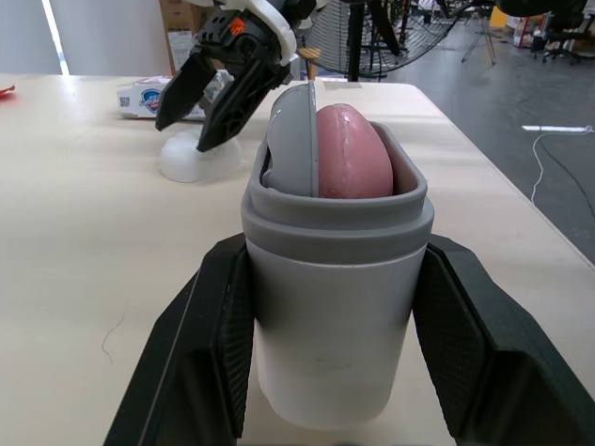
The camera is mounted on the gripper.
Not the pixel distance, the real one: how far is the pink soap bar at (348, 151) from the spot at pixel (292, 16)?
9.5 in.

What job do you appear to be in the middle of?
Handling a container with a pink item inside.

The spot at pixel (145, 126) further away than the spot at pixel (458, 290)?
Yes.

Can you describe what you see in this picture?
My gripper is holding a white and grey container with a pink object and a grey piece in its open top, above a pale table where another robot gripper and a small box can be seen behind it.

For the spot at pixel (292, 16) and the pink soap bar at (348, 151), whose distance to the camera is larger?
The spot at pixel (292, 16).

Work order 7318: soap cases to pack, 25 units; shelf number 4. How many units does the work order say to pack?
The work order says to pack 25 units.

